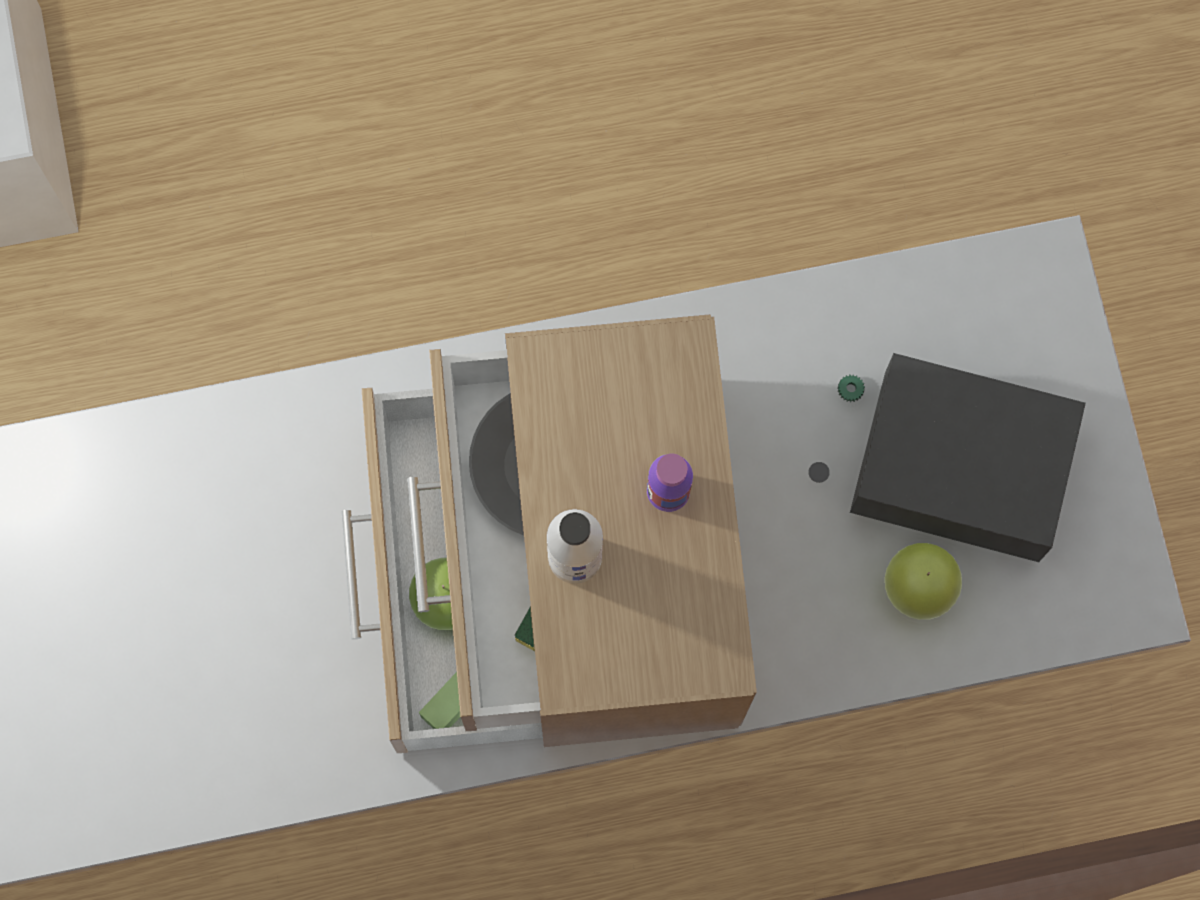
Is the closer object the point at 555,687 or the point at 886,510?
the point at 555,687

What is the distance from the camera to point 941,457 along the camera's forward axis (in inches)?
111.06

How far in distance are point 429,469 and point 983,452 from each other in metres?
0.609

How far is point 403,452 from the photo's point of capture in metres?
2.896

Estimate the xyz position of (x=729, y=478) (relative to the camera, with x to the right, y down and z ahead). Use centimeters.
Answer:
(13.1, 2.9, 263.7)

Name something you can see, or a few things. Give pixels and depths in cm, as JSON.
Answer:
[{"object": "box", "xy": [968, 458], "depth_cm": 282.1}, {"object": "gear", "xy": [854, 382], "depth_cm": 291.7}]

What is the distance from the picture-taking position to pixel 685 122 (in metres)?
3.894

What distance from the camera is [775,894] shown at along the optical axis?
3.630m

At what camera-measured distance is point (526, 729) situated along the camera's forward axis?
274.4 centimetres

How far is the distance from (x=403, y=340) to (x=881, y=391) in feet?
3.622

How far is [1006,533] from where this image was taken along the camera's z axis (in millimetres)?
2802

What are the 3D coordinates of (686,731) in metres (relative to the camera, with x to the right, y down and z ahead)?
(0.094, 0.304, 2.817)

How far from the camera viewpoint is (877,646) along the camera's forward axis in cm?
285.7

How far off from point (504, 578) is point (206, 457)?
39.7cm

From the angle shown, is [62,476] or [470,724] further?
[62,476]

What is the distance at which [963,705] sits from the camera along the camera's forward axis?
3693 millimetres

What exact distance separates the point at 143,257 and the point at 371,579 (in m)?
1.138
